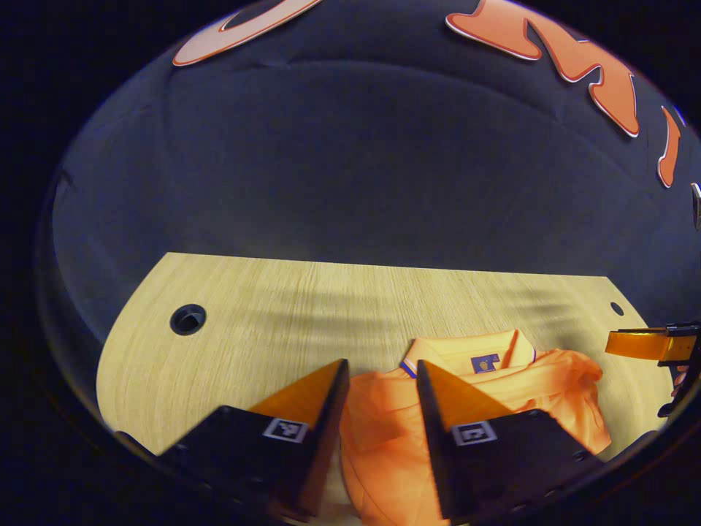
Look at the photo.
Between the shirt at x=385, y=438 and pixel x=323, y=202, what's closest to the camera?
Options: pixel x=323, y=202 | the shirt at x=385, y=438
the shirt at x=385, y=438
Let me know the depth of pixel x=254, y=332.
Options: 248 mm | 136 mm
248 mm
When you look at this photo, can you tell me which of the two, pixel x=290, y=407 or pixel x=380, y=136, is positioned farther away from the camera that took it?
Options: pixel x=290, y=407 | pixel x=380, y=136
pixel x=380, y=136
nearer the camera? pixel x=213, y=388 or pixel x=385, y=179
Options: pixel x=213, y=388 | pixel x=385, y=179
pixel x=213, y=388
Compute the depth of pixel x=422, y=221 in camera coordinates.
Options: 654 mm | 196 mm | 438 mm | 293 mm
293 mm
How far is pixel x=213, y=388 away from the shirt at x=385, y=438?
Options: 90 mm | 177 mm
177 mm
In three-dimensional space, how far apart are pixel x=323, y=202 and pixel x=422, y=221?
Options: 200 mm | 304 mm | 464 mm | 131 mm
131 mm
